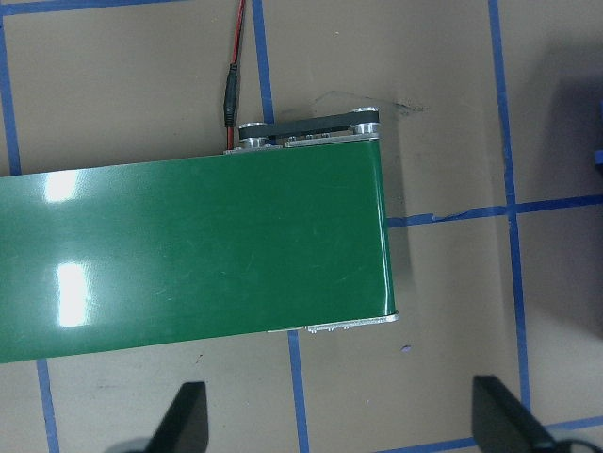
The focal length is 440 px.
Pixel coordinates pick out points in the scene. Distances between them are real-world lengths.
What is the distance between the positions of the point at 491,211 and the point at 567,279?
110 millimetres

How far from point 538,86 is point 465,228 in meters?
0.162

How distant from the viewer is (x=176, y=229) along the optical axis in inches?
13.97

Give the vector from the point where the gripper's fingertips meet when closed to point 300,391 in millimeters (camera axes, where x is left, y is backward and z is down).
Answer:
(18, -277, 108)

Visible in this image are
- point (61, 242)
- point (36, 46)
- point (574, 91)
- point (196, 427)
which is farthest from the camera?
point (574, 91)

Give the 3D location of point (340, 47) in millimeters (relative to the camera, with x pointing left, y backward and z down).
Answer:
(-32, -424, -171)

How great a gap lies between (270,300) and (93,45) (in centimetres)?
29.0

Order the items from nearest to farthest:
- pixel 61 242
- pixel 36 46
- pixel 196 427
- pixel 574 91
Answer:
pixel 196 427 < pixel 61 242 < pixel 36 46 < pixel 574 91

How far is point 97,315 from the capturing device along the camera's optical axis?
1.153 ft

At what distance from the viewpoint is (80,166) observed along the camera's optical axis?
0.411 m

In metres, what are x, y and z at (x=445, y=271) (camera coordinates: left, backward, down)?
(-0.140, -0.443, 0.048)

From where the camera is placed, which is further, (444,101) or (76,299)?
(444,101)

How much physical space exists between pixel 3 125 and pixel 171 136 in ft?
0.510

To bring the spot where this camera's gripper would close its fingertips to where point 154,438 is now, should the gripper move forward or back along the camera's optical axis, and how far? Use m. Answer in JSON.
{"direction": "back", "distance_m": 0.048}

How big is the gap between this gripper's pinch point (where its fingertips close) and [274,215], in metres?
0.214

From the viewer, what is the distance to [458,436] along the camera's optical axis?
0.451m

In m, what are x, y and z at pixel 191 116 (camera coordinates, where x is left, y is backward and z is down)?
(0.111, -0.417, -0.102)

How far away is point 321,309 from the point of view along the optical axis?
0.364 metres

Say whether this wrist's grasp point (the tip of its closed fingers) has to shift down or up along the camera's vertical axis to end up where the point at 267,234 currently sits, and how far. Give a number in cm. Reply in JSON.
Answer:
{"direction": "up", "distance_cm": 5.1}

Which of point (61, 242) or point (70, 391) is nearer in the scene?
point (61, 242)

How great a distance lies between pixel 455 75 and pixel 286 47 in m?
0.170

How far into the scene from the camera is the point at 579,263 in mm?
453

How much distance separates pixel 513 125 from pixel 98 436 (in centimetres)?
51.6

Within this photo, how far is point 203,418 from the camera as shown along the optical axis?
0.141 meters

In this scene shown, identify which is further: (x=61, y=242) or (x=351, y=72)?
(x=351, y=72)

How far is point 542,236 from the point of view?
0.448m

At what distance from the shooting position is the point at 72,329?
1.148 feet
